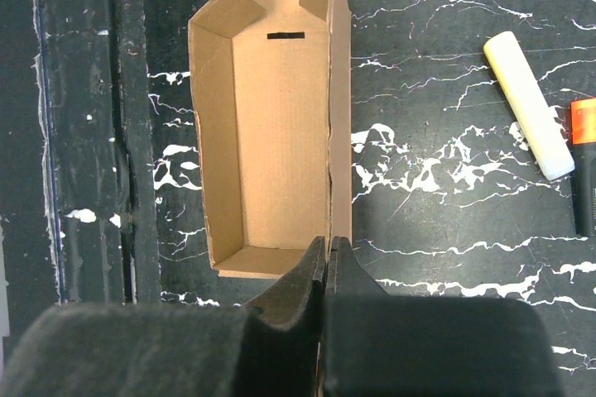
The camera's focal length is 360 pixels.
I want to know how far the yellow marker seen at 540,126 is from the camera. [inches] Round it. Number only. 11
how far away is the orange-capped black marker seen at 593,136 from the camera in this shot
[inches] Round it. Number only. 10
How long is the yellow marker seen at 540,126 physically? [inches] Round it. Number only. 5
